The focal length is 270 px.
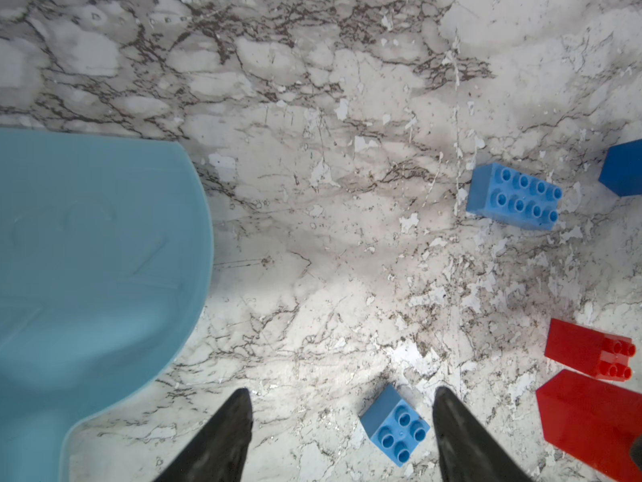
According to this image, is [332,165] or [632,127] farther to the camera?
[632,127]

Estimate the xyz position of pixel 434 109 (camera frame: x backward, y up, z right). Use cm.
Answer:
(-19.2, 8.9, 8.3)

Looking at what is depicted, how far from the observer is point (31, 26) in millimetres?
146

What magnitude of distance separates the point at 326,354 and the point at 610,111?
1.038 ft

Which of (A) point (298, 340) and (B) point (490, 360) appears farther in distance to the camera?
(B) point (490, 360)

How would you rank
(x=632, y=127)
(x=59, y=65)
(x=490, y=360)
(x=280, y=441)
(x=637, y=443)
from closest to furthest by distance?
(x=637, y=443) → (x=59, y=65) → (x=280, y=441) → (x=490, y=360) → (x=632, y=127)

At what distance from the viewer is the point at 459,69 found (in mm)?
195

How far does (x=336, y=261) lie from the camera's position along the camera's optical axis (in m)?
0.18

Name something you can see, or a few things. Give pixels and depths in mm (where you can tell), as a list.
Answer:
- small pale blue square brick (395, 422): 172 mm
- blue oblong brick (512, 197): 184 mm
- pale blue hand mirror (66, 271)

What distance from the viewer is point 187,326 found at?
0.467ft

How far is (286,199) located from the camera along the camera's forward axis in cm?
17.4

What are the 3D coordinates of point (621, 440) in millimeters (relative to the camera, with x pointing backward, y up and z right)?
(-122, -92, 148)

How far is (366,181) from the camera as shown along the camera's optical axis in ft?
0.60

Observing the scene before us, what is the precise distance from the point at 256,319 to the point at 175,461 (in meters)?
0.11

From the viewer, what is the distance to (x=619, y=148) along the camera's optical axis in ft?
0.71

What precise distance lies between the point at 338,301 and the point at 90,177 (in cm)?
15.3

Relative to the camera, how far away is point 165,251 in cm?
15.5

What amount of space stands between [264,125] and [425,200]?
12.1cm
